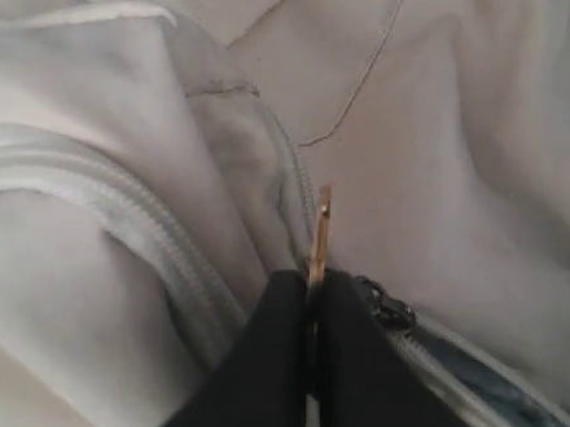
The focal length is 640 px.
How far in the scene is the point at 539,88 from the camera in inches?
13.28

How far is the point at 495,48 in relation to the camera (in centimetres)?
35.0

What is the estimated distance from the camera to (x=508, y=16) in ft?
1.15

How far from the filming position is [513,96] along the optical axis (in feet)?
1.11

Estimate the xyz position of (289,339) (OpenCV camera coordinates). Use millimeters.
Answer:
(1, 18, 92)

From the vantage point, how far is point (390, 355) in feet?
0.29

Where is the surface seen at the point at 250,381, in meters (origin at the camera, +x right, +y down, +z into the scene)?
(-0.004, 0.021, 0.082)

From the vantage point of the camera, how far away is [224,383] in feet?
0.27

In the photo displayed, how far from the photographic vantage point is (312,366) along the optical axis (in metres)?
0.10

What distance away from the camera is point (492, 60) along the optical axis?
13.74 inches

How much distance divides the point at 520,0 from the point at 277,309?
1.025 ft

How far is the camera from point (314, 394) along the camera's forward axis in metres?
0.11

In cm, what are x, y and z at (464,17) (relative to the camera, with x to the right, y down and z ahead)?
(10.4, -11.3, 35.9)
